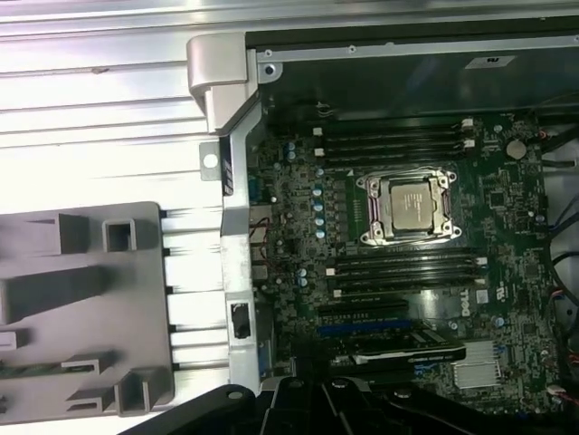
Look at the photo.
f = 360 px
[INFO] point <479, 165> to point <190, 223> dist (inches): 11.9
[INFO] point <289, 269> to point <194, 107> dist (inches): 7.8
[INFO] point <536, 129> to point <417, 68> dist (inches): 8.2
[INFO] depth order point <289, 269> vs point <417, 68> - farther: point <289, 269>
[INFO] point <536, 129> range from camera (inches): 14.4
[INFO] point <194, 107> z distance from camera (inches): 14.9
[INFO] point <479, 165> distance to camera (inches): 14.3
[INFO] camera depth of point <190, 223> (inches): 14.7
